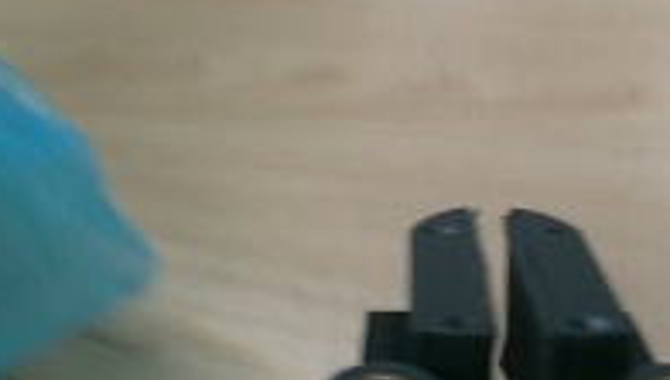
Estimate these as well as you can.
(1) Work out how far the spot at pixel column 582, row 70 is from the camera's viewpoint. Give it in cm.
Solution: 19.1 cm
(2) Using depth, how far is the spot at pixel column 422, row 94 from the spot at pixel column 575, row 350, in cm?
Solution: 14.1 cm
(3) For this image, determine the depth of the spot at pixel column 558, row 22. Give it in cm.
Solution: 20.9 cm
(4) How far away from the viewer does the spot at pixel column 367, row 49 sit, in cm?
Solution: 22.7 cm
(5) Estimate the camera's range to the spot at pixel column 575, row 350. Give it in cm.
Solution: 7.0 cm
(6) How far does the spot at pixel column 240, row 333 sit from the spot at pixel column 558, row 22, in cm?
Solution: 12.4 cm
(7) For this image, is the camera closer to the spot at pixel column 240, row 333 or not, when compared with the spot at pixel column 230, row 124? (yes/no)
Solution: yes
(8) More than 9 cm between the camera and the spot at pixel column 422, row 94? (yes/no)
Solution: yes
